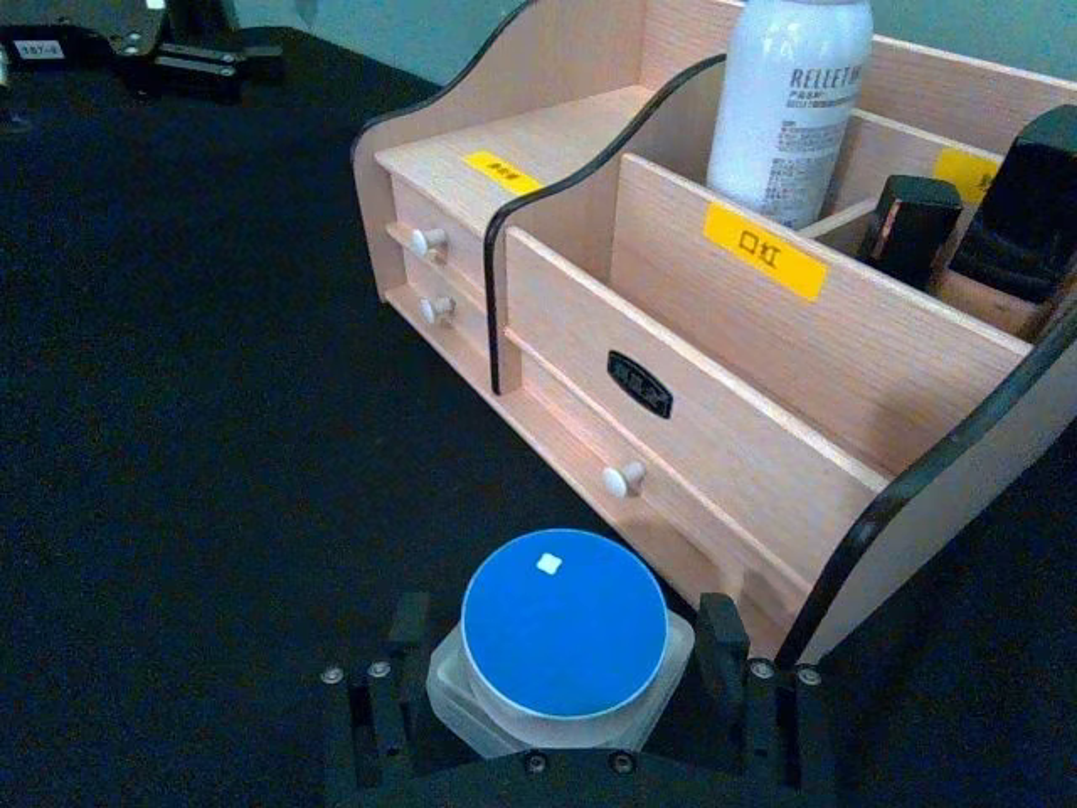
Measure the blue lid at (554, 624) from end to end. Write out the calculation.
Physical span ≈ 5.1 cm
Edge pixels: (461, 624), (665, 624)
Apparent span = 665 - 461 = 204 px
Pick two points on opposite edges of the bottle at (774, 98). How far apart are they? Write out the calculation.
Physical span ≈ 4.2 cm
Edge pixels: (724, 85), (847, 118)
Apparent span = √((847 - 724)² + (118 - 85)²) = 127 px
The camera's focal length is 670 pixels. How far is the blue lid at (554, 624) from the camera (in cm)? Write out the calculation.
Depth = focal length × physical span / apparent span = 670 × 5.1 / 204 = 16.7 cm
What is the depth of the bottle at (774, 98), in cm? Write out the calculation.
Depth = focal length × physical span / apparent span = 670 × 4.2 / 127 = 22.2 cm
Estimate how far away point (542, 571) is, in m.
0.18
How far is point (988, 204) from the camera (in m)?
0.18
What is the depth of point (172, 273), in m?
0.40
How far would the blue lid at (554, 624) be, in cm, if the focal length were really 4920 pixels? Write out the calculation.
Depth = focal length × physical span / apparent span = 4920 × 5.1 / 204 = 123.0 cm
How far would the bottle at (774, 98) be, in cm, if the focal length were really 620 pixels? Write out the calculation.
Depth = focal length × physical span / apparent span = 620 × 4.2 / 127 = 20.5 cm
